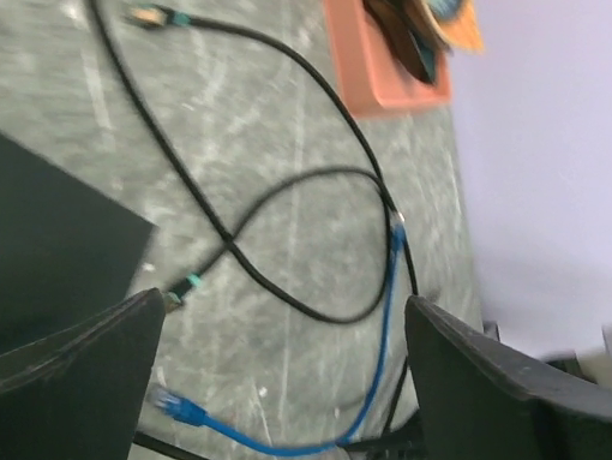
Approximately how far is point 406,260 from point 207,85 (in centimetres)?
33.1

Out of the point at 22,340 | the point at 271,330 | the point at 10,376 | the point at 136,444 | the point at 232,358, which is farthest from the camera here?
the point at 271,330

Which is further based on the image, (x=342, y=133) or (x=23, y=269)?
(x=342, y=133)

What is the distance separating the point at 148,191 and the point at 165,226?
1.00 inches

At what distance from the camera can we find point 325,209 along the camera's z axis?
1.509 ft

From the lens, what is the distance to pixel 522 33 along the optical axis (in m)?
0.716

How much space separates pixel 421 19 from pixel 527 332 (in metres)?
0.549

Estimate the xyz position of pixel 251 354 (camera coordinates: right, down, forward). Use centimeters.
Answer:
(-4.3, 9.8, 36.5)

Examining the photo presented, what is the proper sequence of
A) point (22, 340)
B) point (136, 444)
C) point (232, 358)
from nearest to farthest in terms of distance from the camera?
point (22, 340) < point (136, 444) < point (232, 358)

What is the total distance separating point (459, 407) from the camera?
0.313 ft

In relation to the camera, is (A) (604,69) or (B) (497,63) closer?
(A) (604,69)

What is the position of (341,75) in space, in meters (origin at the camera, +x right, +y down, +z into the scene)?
(0.037, -0.161, 0.495)

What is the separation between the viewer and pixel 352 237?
49.2 centimetres

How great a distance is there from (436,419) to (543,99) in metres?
0.728

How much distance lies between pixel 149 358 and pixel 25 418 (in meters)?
0.062

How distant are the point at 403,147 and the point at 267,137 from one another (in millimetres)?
257

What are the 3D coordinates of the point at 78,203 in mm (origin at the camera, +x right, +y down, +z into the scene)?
(-120, -14, 247)

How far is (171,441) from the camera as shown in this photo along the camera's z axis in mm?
302

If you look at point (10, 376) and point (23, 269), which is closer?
point (10, 376)

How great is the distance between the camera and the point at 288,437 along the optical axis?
1.273ft

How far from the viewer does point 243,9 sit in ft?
1.303

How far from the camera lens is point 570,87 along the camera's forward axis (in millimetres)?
692

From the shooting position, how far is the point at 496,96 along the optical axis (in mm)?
752
